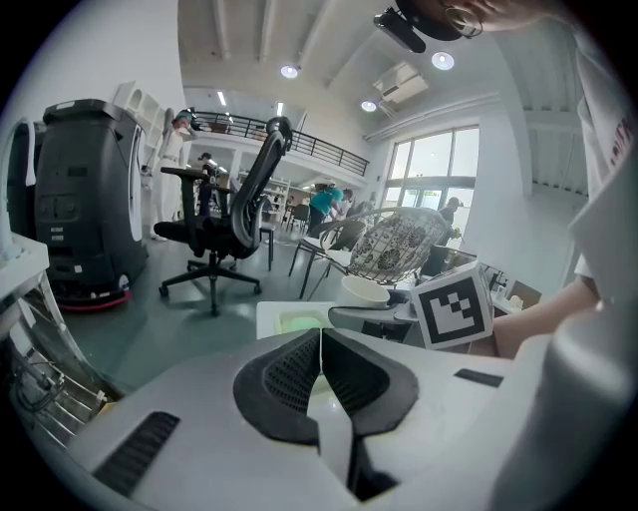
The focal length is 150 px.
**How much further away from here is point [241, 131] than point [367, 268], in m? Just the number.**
3.44

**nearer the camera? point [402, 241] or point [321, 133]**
point [402, 241]

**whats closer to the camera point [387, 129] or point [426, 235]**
point [426, 235]

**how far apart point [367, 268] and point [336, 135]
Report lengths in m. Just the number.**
6.55

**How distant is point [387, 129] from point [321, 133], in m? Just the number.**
2.50

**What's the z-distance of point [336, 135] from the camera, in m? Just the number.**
5.00

